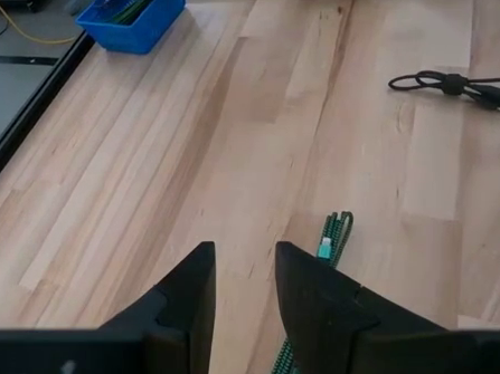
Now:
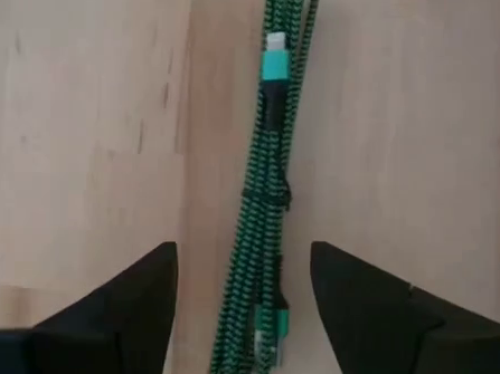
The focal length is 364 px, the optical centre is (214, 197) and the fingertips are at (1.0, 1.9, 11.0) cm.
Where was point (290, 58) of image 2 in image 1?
[332, 250]
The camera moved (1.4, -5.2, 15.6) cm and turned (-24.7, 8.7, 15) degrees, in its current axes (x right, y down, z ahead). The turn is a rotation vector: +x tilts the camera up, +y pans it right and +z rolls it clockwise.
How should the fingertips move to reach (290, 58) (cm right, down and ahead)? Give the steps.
Same point in image 1: (332, 250)
Lens distortion: small
Without the rotation = (332, 250) rotated by (24.7, -8.7, -15) degrees = (266, 66)
Parallax in x = 266 - 290 = -24 px
Pixels from centre = 266 - 214 = 52 px
Depth = (focal length * move right - pixels from centre * move ahead) / parallax = (364 * 1.4 - 52 * 15.6) / (-24) = (509.6 - 811.2) / (-24) = -301.6 / (-24) = 12.6 cm
Right of the camera = (x - centre x) * depth / focal length = (290 - 214) * 12.6 / 364 = 2.6 cm
Down from the camera = (y - centre y) * depth / focal length = (58 - 197) * 12.6 / 364 = -4.8 cm
From the fingertips = (right, down, depth) - fingertips = (2.6, -4.8, 12.6) - (1.0, 1.9, 11.0) = (1.6, -6.7, 1.6) cm
If I closed now, would that point be between the fingertips? no
